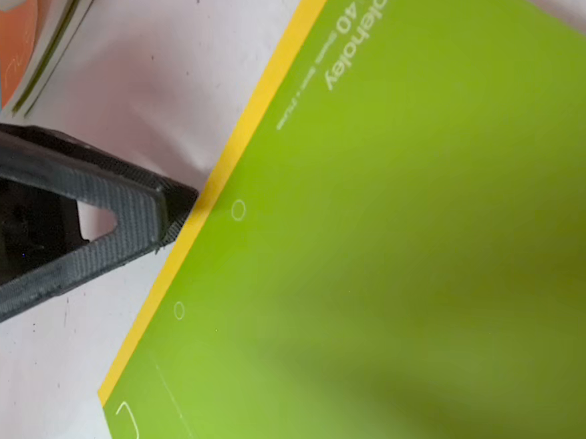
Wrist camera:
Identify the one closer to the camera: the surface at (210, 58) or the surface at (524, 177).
The surface at (524, 177)

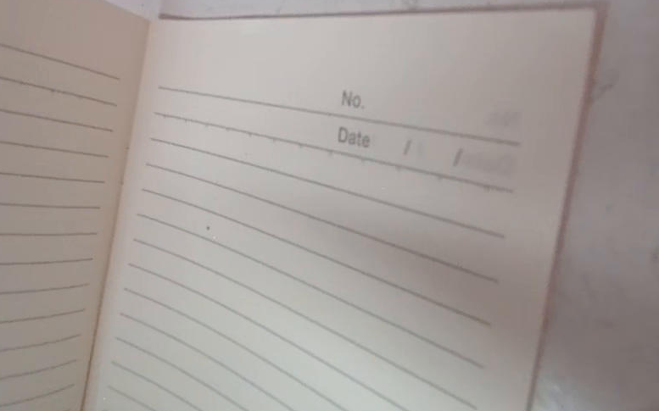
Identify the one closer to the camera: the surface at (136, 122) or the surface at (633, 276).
The surface at (633, 276)

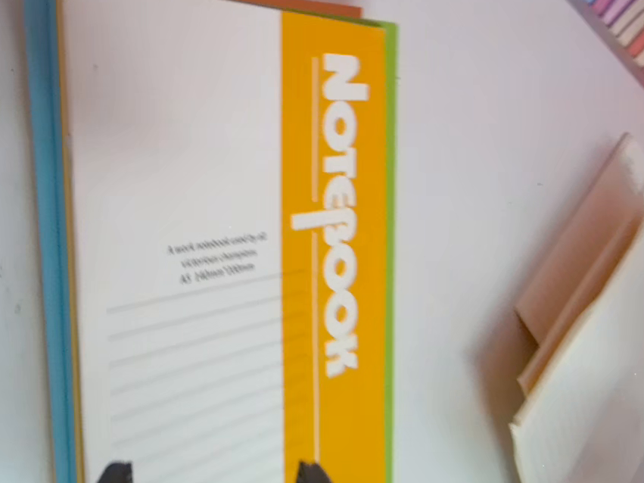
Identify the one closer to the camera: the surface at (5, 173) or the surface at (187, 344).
The surface at (5, 173)

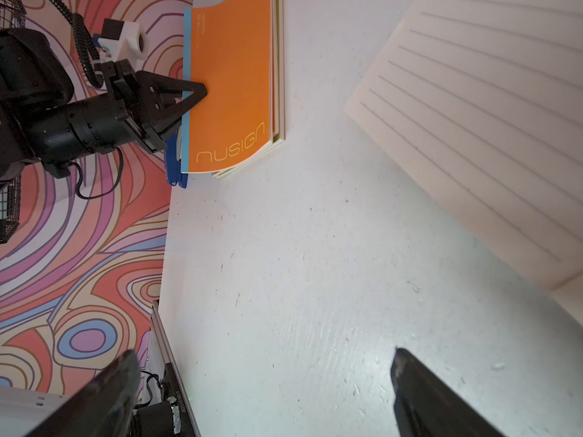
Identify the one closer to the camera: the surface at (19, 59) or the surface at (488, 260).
The surface at (488, 260)

